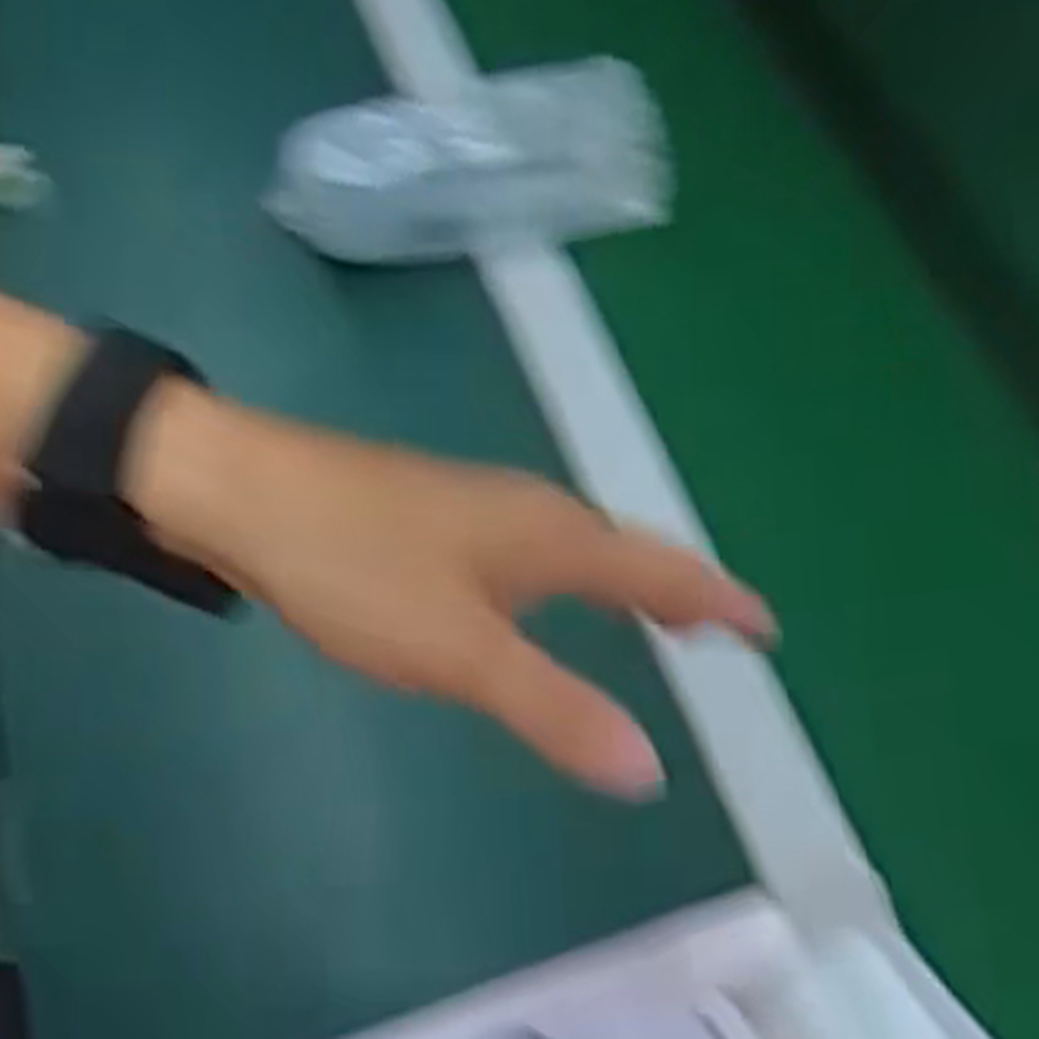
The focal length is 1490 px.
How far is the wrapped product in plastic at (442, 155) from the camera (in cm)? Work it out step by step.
Edge pixels: (263, 207), (666, 132)
True size: about 23.1 cm
Apparent size = sqrt((666 - 263)^2 + (207 - 132)^2) = 410 px
Distance = focal length * true size / apparent size = 1490 * 23.1 / 410 = 83.9 cm
